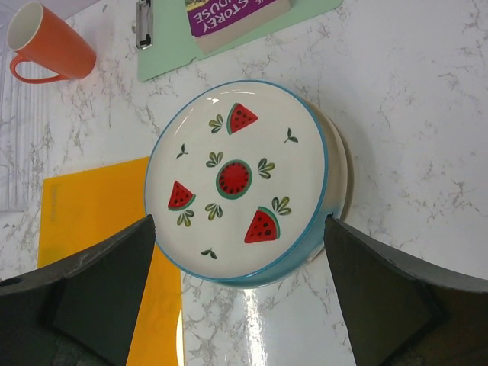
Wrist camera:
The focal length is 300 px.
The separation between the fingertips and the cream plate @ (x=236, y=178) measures 15.7 centimeters.
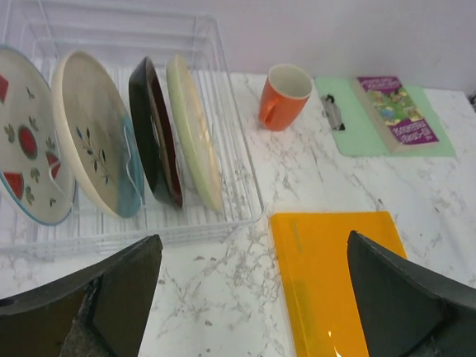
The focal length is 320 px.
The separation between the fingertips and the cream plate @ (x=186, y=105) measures 23.3 centimeters.
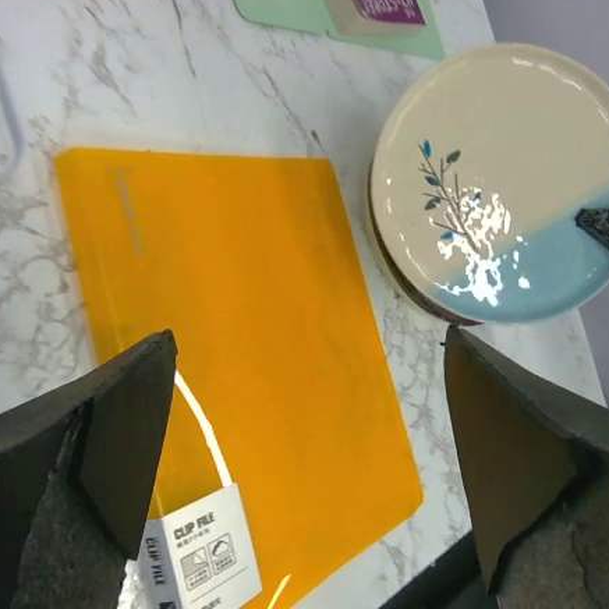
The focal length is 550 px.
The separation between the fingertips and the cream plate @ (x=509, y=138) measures 33.8 centimeters.
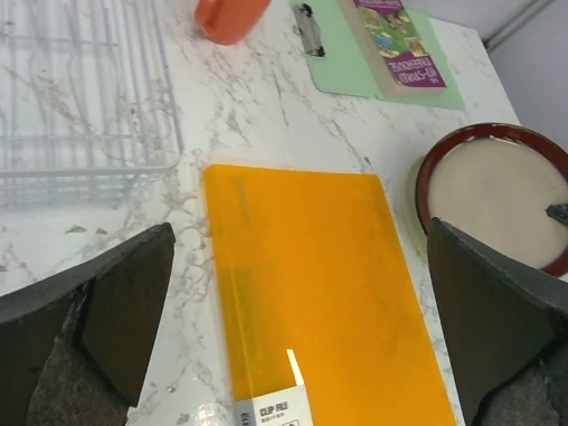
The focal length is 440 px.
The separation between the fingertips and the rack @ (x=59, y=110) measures 36.6 centimeters.
